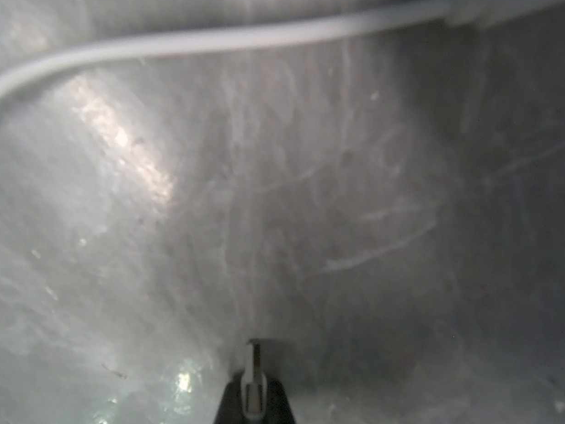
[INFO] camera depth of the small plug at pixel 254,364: 85 millimetres
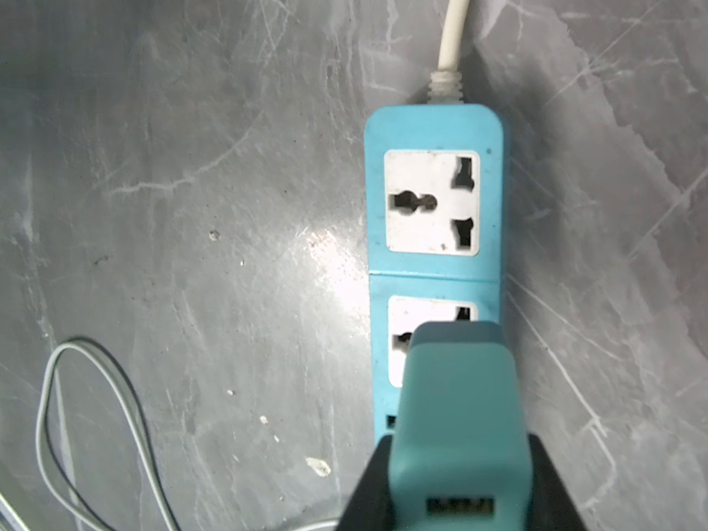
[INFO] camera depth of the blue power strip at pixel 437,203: 135 millimetres
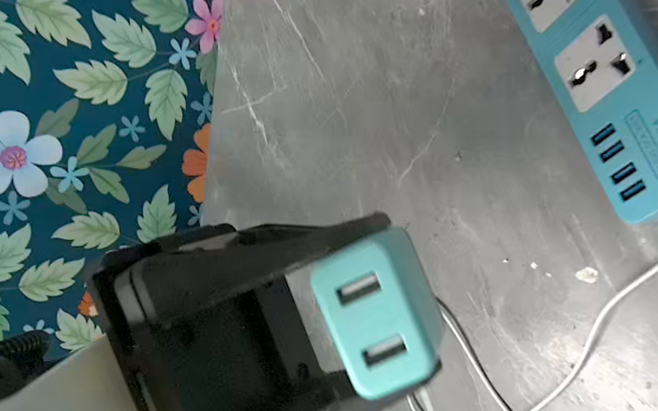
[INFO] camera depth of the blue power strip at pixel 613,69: 271 millimetres
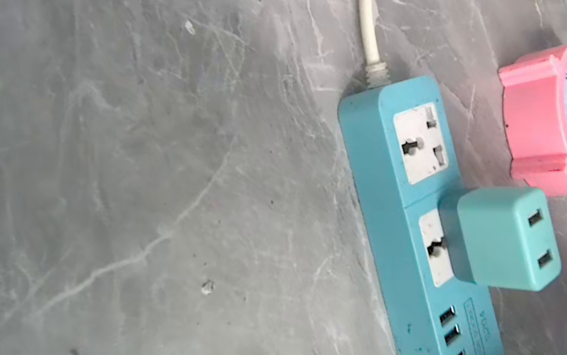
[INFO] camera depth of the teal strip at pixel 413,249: 234 millimetres
